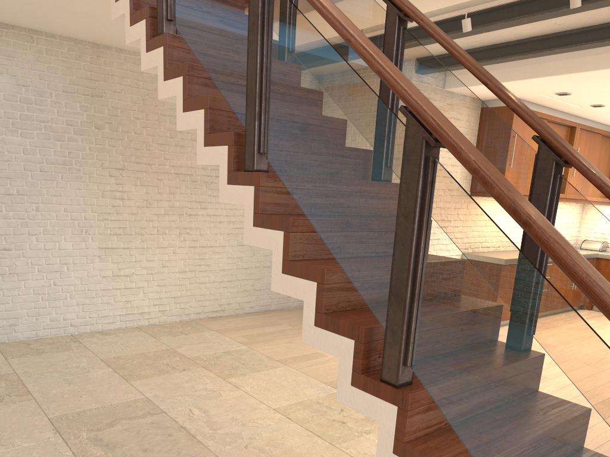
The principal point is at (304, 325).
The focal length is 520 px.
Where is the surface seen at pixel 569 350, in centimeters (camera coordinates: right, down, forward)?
(74, 7, 145)

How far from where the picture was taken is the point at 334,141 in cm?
208

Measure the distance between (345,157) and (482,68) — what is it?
3.38 feet

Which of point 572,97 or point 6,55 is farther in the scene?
point 572,97

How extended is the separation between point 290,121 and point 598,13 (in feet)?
10.5

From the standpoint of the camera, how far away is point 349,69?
198 cm

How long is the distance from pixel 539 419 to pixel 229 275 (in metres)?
5.32

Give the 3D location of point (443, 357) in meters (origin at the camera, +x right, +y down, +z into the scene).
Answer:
(0.48, 0.11, 1.79)

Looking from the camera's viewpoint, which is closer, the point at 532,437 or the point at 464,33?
the point at 532,437

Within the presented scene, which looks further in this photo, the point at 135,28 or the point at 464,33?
the point at 464,33

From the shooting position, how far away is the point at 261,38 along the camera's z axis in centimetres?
234

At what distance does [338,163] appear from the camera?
208 centimetres

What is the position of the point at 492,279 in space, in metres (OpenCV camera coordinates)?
(0.58, -0.14, 1.61)

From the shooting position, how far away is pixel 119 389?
411cm

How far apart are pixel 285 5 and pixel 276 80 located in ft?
0.96

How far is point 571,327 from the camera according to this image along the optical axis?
4.73ft

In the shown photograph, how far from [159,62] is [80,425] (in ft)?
7.73

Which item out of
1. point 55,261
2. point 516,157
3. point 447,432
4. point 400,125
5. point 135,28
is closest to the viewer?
point 400,125

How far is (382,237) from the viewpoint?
1.94 metres

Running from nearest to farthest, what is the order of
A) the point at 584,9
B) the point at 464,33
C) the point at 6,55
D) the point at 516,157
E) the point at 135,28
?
the point at 516,157
the point at 135,28
the point at 584,9
the point at 464,33
the point at 6,55

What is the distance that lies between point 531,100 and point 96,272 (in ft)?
17.8

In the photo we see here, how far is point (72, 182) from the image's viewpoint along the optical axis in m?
5.14

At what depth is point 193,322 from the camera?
6246 mm
